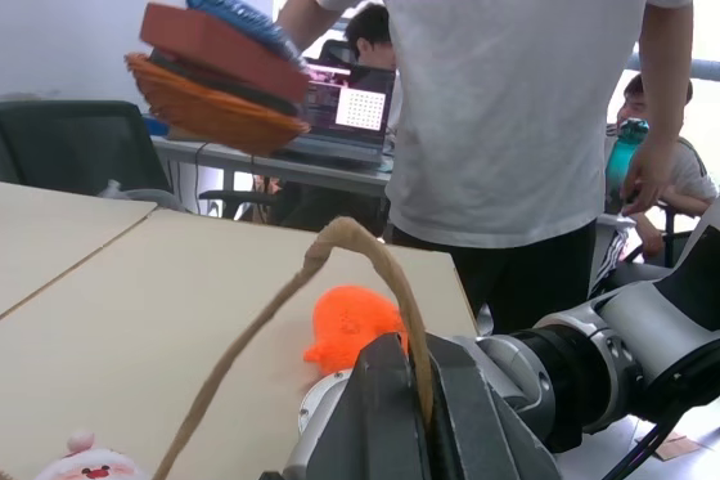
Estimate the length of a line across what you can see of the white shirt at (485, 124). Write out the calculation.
Physical size: about 33.2 cm
Opposite edges: (399, 124), (604, 124)
Size in the image = 604 - 399 = 205 px
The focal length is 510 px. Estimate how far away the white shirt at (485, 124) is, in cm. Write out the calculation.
Distance from the camera = focal length * physical size / size in the image = 510 * 33.2 / 205 = 82.6 cm
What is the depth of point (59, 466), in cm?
26.2
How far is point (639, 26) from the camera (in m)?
0.753
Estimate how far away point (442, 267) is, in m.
0.787
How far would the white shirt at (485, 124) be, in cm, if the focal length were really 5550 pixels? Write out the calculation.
Distance from the camera = focal length * physical size / size in the image = 5550 * 33.2 / 205 = 898.8 cm
